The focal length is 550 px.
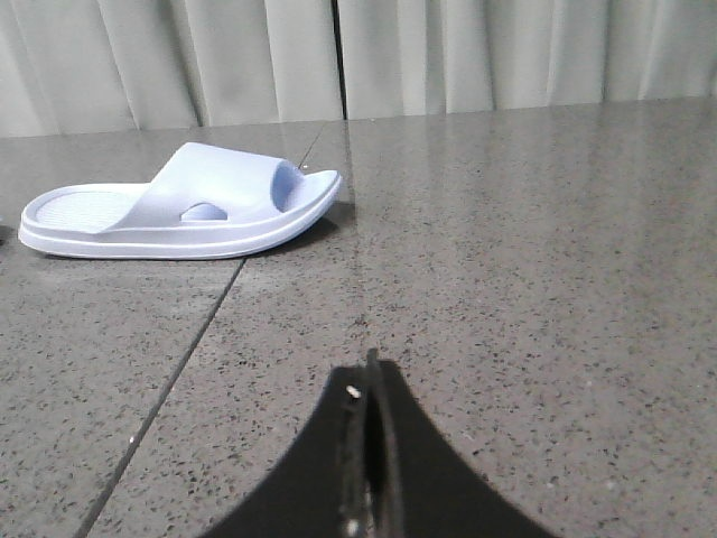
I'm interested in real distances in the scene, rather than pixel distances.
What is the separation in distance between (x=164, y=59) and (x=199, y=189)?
42.8 centimetres

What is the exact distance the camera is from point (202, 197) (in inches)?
14.76

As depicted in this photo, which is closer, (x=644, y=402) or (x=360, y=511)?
(x=360, y=511)

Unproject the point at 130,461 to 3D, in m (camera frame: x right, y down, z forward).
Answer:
(-0.089, 0.081, 0.220)

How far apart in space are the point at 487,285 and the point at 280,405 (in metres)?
0.141

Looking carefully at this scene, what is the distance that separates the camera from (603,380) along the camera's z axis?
238 millimetres

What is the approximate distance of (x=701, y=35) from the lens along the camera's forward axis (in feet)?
2.156

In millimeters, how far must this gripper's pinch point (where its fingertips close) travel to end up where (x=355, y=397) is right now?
21

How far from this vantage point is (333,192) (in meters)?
0.396

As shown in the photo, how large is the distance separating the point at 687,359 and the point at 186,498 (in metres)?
0.217

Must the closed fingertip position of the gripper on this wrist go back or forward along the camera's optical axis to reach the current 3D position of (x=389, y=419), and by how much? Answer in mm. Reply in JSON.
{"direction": "back", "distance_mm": 28}

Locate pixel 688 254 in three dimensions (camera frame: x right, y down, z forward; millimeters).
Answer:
(197, -1, 328)

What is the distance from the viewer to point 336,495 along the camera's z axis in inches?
2.73

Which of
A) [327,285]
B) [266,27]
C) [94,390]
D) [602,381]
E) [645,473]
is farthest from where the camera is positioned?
[266,27]

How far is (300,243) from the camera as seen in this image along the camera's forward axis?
0.389m

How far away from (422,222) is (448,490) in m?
0.342

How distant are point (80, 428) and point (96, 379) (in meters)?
0.034

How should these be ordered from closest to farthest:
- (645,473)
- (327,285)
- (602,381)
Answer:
(645,473) → (602,381) → (327,285)

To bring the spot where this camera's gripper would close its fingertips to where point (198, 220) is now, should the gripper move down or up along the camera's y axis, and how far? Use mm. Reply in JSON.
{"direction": "up", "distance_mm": 56}

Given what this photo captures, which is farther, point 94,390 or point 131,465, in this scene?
point 94,390

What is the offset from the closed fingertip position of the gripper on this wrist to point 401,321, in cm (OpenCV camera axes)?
(2.2, 0.2, 17.5)

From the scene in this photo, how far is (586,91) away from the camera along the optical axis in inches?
27.32

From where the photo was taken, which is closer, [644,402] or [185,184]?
[644,402]

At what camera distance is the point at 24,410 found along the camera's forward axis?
0.252m

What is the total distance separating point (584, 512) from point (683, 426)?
61 mm

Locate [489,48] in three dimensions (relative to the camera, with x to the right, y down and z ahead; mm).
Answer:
(166, -257, 688)

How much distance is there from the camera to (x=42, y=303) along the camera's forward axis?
0.342 m
